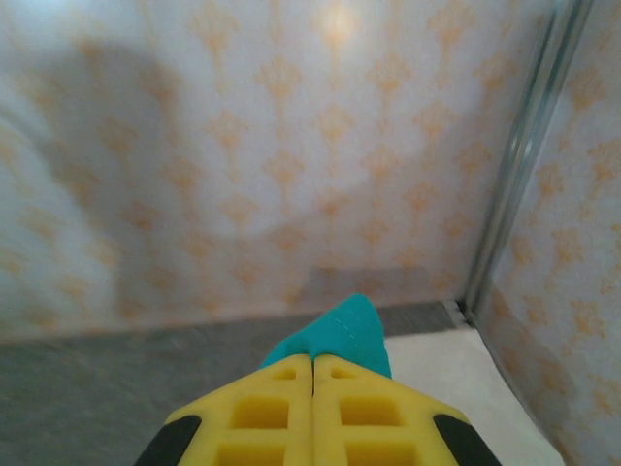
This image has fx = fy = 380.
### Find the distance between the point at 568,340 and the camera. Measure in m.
0.503 metres

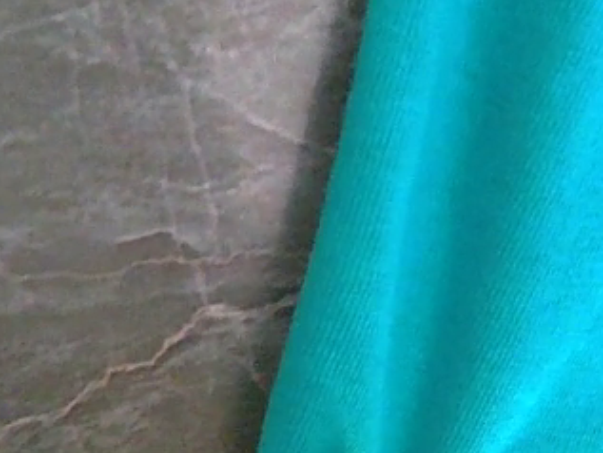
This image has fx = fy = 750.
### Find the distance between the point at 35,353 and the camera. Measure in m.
0.075 metres

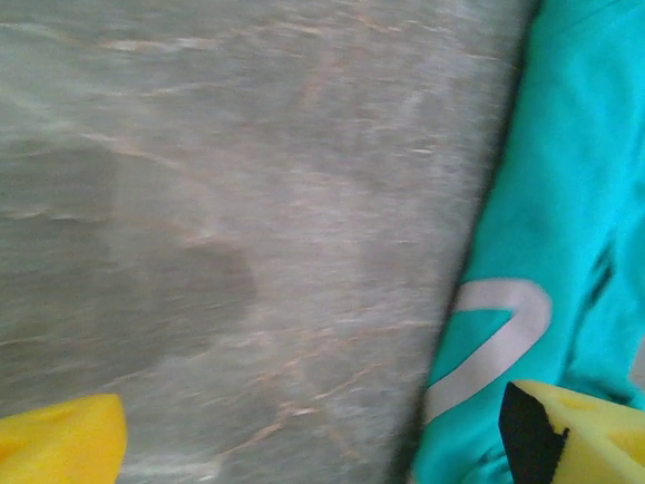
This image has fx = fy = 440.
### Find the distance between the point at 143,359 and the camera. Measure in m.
0.121 metres

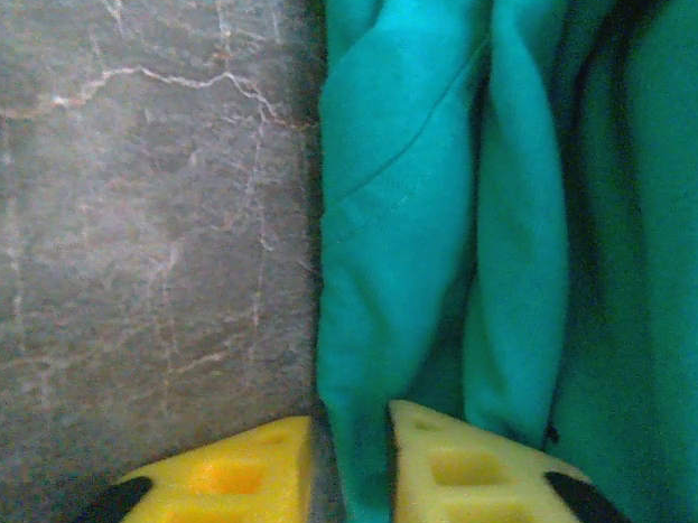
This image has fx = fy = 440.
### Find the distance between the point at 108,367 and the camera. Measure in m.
0.064 metres

